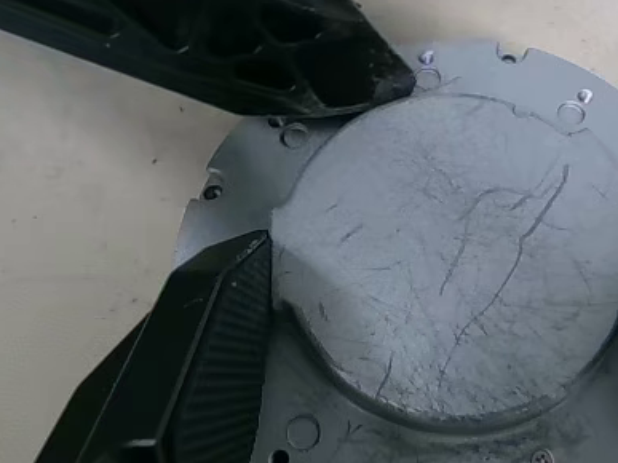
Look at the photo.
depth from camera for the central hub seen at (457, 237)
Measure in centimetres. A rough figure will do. 10 cm
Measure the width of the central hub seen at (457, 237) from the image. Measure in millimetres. 52 mm
